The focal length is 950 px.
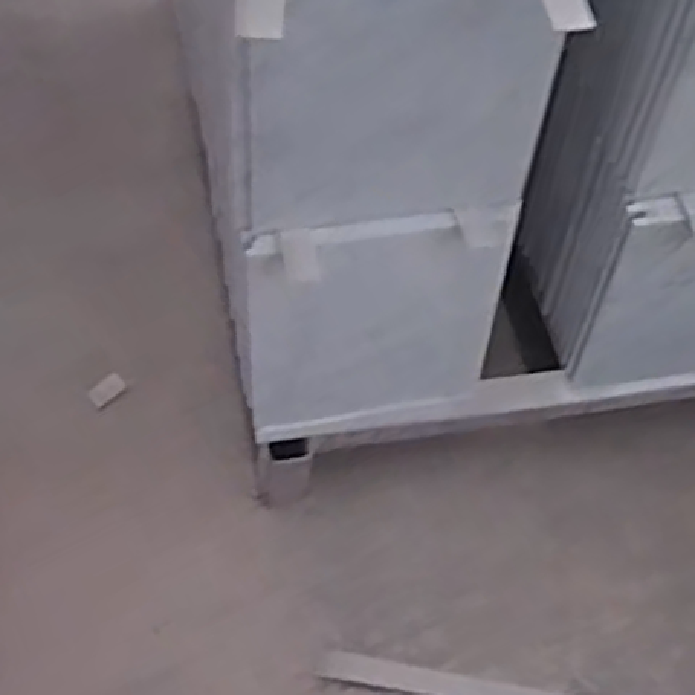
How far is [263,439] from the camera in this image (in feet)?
4.075

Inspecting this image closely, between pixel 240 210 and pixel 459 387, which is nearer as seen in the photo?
pixel 240 210

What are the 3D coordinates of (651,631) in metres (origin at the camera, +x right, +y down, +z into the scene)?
(0.407, 0.383, 1.312)

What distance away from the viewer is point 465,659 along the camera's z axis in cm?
127.3

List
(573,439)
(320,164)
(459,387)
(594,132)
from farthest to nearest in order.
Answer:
(573,439), (459,387), (594,132), (320,164)

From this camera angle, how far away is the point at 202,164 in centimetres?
150.8

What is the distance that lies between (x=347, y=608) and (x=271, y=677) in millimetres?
138

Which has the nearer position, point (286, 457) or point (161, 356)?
point (286, 457)

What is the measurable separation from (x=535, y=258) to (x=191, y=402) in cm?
53.1

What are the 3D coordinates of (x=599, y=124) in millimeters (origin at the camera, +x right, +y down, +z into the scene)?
(286, -254, 1130)

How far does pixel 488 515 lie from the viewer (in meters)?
1.344

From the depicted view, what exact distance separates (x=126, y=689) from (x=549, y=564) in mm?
597

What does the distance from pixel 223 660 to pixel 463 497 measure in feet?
1.306

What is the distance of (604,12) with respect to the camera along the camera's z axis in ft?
3.508

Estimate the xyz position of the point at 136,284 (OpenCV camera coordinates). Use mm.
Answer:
(-328, -97, 1464)

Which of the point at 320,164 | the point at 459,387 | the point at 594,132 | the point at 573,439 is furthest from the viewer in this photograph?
the point at 573,439

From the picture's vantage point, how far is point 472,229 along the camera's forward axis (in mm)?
1071

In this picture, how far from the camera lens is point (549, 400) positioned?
4.272 ft

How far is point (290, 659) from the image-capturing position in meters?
1.256

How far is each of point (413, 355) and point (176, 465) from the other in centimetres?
40.0

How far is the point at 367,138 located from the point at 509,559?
646mm

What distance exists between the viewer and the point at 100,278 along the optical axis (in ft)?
4.816
